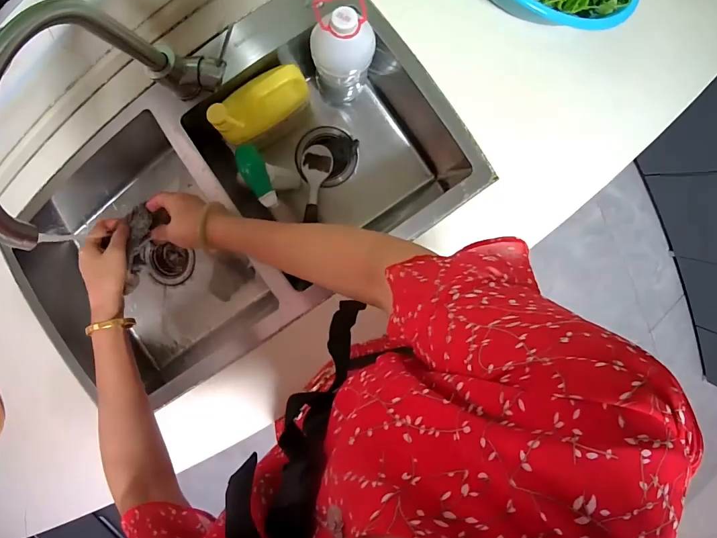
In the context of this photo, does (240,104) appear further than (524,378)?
Yes

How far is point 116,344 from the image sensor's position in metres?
0.369

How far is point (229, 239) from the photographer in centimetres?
40.2

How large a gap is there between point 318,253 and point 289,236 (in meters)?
0.033

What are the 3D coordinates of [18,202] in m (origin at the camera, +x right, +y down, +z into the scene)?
(-0.560, -0.098, 0.505)

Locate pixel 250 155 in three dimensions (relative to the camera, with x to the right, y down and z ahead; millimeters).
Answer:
(-139, -146, 506)

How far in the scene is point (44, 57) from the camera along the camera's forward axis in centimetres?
37.5

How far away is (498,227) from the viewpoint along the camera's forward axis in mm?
576

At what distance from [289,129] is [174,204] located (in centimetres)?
34.7

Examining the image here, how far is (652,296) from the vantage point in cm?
143.3

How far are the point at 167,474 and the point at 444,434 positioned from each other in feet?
0.995

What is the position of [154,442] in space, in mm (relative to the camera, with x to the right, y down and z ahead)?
(-196, 174, 345)

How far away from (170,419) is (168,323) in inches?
9.74

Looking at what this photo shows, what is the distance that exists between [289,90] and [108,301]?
359 millimetres

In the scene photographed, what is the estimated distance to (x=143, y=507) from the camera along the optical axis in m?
0.278

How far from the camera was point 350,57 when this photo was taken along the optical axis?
493mm

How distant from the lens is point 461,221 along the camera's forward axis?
57.0cm

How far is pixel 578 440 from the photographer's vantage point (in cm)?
13.1

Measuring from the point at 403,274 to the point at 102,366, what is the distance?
31.1 centimetres
